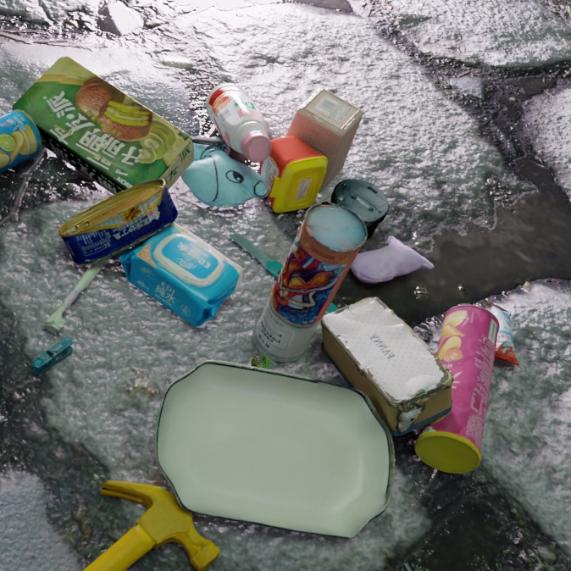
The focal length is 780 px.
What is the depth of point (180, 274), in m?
0.940
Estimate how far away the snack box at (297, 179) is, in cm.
111.0
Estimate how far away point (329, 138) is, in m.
1.109
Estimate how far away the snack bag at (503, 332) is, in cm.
103.3
